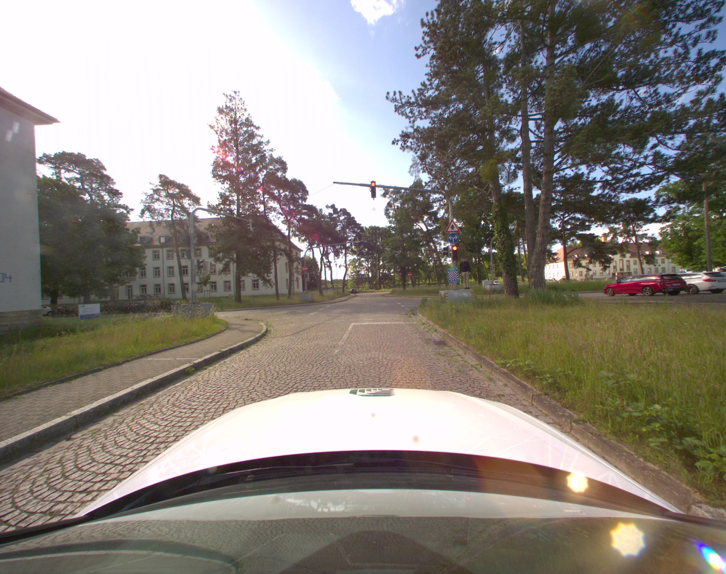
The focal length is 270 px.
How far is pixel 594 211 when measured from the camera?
16205mm

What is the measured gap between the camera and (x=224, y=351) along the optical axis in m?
7.09

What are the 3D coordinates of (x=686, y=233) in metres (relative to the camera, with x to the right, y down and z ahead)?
(89.69, -14.46, 76.47)

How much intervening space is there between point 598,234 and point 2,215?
54.4m

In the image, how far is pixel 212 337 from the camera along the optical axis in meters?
9.38

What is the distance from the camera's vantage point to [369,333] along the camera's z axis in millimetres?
8864

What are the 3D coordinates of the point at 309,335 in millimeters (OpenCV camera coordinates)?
(-1931, 1648, 9016)

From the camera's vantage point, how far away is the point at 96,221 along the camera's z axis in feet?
87.9

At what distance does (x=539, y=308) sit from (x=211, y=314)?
13.9m

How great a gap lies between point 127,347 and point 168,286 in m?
60.8

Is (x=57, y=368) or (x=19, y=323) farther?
(x=19, y=323)

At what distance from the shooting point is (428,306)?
42.5ft

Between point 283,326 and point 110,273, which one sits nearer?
point 283,326

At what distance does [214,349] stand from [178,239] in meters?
50.3

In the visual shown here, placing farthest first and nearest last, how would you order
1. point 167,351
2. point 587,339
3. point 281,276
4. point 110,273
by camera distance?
point 281,276
point 110,273
point 167,351
point 587,339

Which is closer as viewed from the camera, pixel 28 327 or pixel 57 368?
pixel 57 368

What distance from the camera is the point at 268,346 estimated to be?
26.2 ft

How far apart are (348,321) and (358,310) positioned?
589 cm

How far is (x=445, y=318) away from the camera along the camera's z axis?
1003 centimetres

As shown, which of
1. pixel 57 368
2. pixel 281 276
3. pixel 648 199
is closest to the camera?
pixel 57 368

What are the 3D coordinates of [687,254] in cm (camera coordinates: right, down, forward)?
(9005, -872, 7665)

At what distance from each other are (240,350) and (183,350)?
1.40 metres

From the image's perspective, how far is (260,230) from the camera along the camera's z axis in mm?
28605
